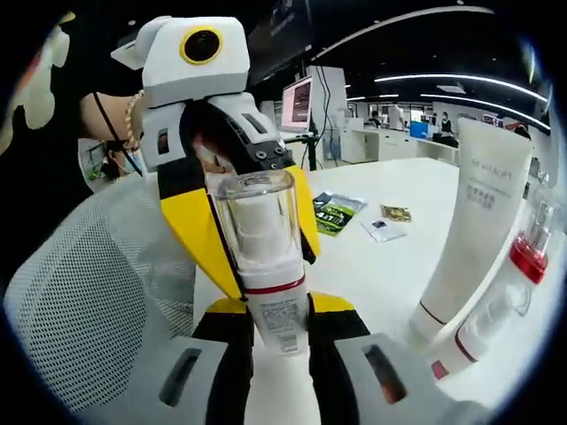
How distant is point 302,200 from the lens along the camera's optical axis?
94mm

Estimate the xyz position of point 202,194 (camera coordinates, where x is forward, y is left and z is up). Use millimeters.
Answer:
(73, 33, 8)

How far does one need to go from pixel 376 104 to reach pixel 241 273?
5935mm

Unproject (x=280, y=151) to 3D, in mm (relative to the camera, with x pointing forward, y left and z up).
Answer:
(103, 1, 35)

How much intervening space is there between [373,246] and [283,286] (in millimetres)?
231

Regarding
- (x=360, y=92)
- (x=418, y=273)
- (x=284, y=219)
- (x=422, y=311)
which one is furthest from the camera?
(x=360, y=92)

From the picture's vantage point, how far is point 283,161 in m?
0.101

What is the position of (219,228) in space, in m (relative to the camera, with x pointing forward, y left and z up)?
(0.075, 0.026, -0.007)

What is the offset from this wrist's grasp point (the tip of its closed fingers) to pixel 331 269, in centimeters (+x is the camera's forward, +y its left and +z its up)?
(10.1, -5.4, -1.8)

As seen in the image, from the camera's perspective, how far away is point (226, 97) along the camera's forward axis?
115 millimetres

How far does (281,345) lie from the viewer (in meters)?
0.085

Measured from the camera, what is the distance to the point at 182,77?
0.265ft

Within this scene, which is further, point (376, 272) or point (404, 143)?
point (404, 143)

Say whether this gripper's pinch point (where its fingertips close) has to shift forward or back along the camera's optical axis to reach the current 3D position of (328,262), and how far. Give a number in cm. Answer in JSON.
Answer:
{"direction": "forward", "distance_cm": 11.4}

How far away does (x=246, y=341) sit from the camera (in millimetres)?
62

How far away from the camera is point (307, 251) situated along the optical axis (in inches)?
3.41

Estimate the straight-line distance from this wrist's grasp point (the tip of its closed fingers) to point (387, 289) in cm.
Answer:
13.0

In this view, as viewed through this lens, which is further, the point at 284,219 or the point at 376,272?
the point at 376,272

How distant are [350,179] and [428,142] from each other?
2.230 metres

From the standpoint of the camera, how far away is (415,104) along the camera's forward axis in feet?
11.851

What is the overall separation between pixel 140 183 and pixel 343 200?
1.376 feet

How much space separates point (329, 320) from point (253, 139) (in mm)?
103

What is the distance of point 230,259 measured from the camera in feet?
0.242

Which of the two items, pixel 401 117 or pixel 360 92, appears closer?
pixel 401 117

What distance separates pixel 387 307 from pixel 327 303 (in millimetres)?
129

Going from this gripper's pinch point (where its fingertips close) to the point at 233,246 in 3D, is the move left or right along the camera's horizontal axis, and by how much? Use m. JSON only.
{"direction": "left", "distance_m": 0.030}

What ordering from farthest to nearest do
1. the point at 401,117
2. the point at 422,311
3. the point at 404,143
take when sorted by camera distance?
1. the point at 401,117
2. the point at 404,143
3. the point at 422,311
